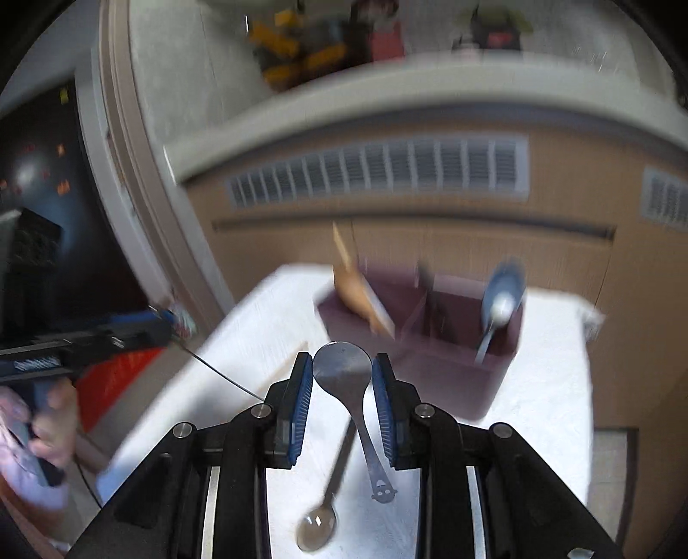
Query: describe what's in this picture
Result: A gripper holds a metal spoon above a white-topped table with another spoon and a maroon holder of utensils on it, while a hand and another black device show at the left.
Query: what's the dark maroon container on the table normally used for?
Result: holding utensils
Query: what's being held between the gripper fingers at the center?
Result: a metal spoon
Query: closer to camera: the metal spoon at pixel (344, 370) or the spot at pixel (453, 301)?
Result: the metal spoon at pixel (344, 370)
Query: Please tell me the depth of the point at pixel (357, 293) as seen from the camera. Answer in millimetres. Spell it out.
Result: two hundred seventy-five millimetres
